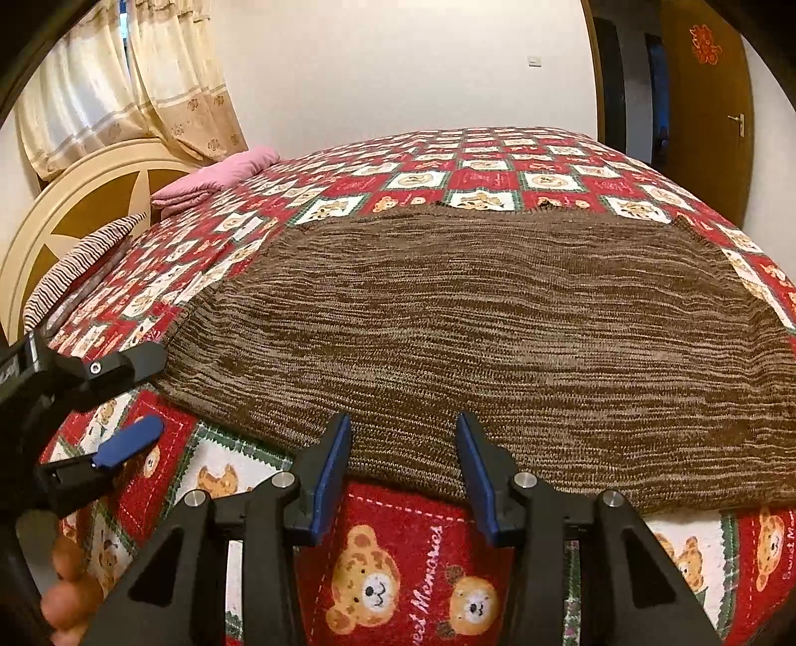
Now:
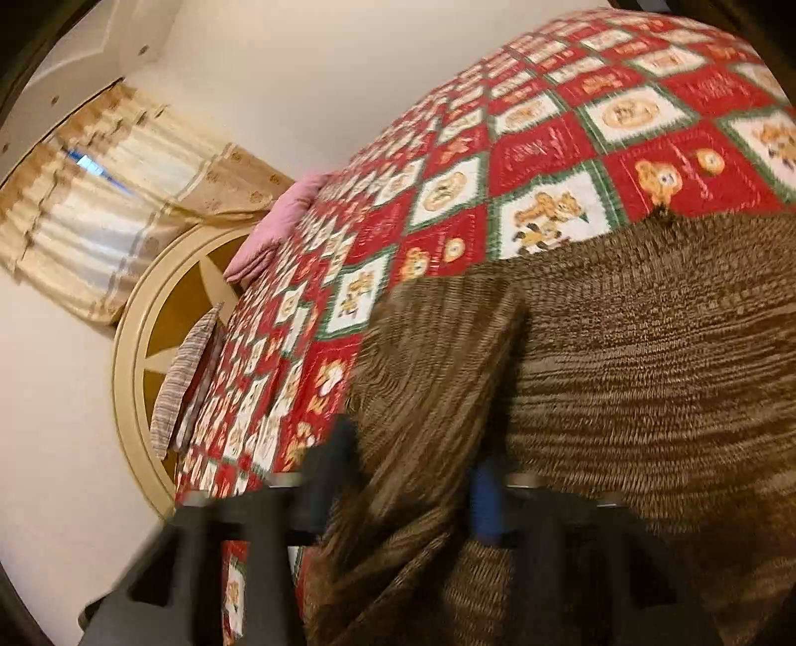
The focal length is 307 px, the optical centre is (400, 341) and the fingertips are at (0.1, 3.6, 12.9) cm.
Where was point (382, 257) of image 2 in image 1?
[357, 197]
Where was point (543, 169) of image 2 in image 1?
[485, 186]
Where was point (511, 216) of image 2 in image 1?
[459, 197]
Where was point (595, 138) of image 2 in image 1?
[522, 184]
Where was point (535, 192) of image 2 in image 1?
[477, 192]
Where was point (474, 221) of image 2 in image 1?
[434, 194]
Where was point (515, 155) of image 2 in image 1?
[471, 177]
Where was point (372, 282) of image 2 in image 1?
[347, 205]
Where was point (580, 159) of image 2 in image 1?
[509, 188]
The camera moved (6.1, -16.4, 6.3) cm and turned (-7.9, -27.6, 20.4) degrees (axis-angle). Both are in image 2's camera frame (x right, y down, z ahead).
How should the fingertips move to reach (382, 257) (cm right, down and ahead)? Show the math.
Match in image 1: (357, 197)
Lens distortion: too large to triangulate
Estimated depth ≈ 28.9 cm
Right of the camera ≈ -1.7 cm
Down from the camera ≈ -8.1 cm
From the fingertips = (right, down, depth) − fingertips = (-1.7, -8.1, 28.9) − (0.1, 3.6, 12.9) = (-1.8, -11.7, 16.0) cm
Would closing now pinch that exact spot? no
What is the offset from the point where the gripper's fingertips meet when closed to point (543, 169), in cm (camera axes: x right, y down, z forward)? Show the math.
Match in image 1: (485, 186)
Lens distortion: too large to triangulate
Estimated depth ≈ 17.6 cm
Right of the camera ≈ 10.2 cm
Down from the camera ≈ -12.3 cm
From the fingertips = (right, down, depth) − fingertips = (10.2, -12.3, 17.6) − (0.1, 3.6, 12.9) = (10.1, -15.9, 4.7) cm
Would closing now pinch that exact spot? no
